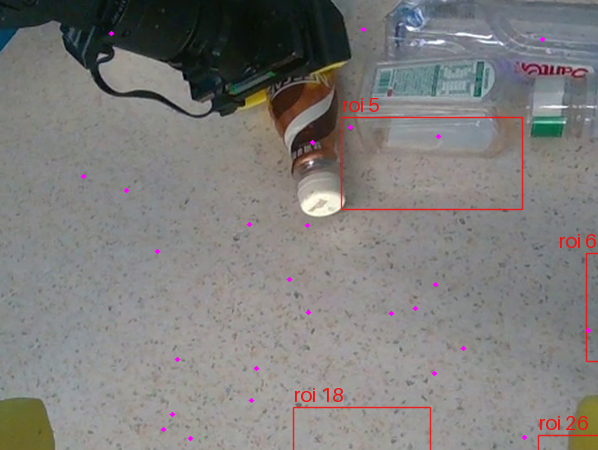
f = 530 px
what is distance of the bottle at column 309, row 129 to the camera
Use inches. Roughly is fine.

~15 inches

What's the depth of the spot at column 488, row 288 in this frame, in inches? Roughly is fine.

~13 inches

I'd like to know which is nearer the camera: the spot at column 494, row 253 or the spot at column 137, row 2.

The spot at column 137, row 2

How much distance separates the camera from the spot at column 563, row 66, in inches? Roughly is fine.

~14 inches

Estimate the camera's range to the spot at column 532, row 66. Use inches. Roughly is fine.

~14 inches

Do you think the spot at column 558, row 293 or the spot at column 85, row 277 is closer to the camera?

The spot at column 558, row 293

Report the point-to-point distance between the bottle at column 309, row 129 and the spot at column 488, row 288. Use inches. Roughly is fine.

~6 inches

